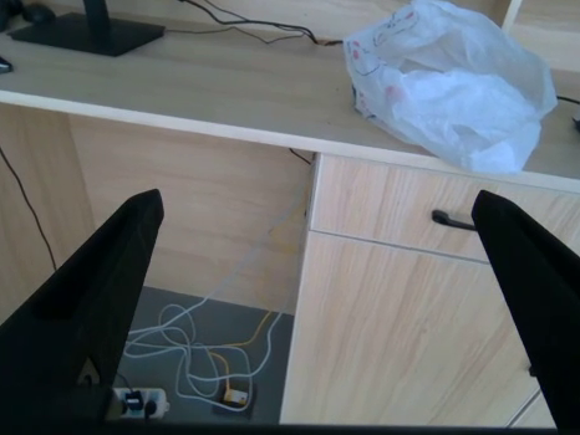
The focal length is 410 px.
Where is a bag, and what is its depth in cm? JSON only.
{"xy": [454, 80], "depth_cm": 44.3}
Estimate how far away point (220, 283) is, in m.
1.400
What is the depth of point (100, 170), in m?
1.189
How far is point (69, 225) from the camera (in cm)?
120.3
